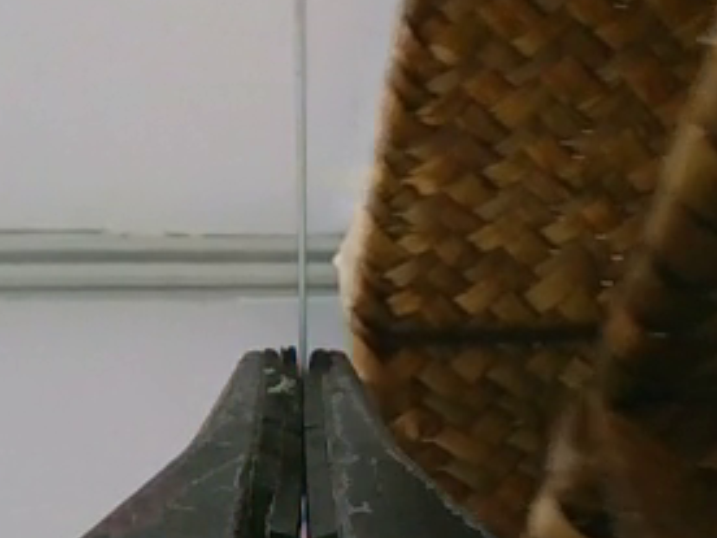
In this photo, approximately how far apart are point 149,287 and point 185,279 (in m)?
0.02

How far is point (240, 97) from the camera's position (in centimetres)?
57.7

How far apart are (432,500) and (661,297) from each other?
4.4 cm

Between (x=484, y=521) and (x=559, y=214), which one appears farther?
(x=559, y=214)

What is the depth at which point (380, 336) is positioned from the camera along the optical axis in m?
0.27

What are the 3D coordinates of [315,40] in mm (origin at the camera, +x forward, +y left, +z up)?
(543, 21, 111)

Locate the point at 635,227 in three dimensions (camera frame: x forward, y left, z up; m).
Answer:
(0.270, -0.066, 0.010)

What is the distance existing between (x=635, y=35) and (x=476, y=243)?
6.0 cm

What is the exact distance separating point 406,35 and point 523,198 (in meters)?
0.06

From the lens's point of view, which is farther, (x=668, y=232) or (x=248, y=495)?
(x=668, y=232)

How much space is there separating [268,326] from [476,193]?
46.6 centimetres

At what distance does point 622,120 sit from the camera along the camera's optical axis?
0.813ft

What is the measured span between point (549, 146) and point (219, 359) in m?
0.47

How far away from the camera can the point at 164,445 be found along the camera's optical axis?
0.66 meters

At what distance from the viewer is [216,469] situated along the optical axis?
0.327 ft

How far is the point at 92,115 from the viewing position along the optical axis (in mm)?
578

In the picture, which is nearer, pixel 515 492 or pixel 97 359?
pixel 515 492

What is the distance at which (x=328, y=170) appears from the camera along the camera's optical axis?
64.2 cm

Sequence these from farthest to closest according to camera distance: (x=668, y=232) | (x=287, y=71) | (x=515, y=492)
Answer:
1. (x=287, y=71)
2. (x=515, y=492)
3. (x=668, y=232)

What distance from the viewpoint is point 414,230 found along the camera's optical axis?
25.6 centimetres

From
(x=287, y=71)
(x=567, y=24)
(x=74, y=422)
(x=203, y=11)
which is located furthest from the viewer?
(x=74, y=422)

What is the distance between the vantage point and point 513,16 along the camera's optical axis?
0.735ft

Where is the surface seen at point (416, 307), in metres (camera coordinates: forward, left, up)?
(0.270, -0.014, -0.009)
